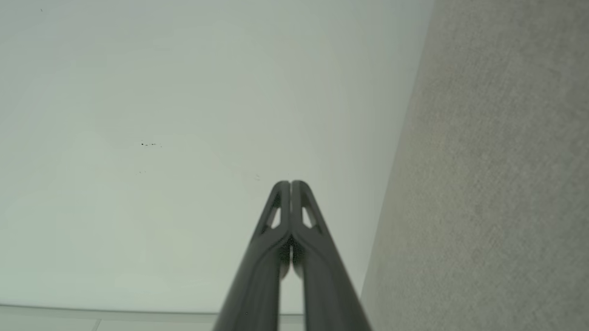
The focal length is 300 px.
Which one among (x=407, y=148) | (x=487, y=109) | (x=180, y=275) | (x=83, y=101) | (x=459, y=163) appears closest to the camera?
(x=487, y=109)

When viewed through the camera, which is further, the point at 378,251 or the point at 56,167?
the point at 56,167

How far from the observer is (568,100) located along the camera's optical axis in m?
0.148

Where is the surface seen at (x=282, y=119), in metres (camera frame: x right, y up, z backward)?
(-0.025, 0.100, -0.634)

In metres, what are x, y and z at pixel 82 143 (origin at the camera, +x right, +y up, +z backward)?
(-0.501, 0.051, -0.679)

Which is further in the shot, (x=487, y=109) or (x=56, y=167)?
(x=56, y=167)

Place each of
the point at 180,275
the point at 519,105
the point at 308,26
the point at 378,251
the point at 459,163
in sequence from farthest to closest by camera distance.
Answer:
the point at 180,275 > the point at 308,26 > the point at 378,251 > the point at 459,163 > the point at 519,105

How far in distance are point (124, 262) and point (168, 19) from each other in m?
0.757

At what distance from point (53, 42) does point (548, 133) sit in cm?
76.4

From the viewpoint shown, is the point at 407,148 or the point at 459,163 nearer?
the point at 459,163

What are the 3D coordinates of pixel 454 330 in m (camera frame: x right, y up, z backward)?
(0.134, -0.139, -0.243)

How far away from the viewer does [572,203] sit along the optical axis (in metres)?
0.143

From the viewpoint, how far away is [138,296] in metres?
1.009

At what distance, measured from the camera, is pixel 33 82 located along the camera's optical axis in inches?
23.66

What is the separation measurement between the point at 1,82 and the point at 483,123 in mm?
871

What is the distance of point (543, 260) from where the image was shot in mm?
160

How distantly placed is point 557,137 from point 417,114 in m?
0.188

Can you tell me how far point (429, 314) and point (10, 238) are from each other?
3.826ft

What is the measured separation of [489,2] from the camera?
0.696ft

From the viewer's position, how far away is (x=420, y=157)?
323 mm

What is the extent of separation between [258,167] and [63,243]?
0.688 m

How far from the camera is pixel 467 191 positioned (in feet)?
0.757

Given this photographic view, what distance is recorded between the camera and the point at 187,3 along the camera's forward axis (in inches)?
20.42
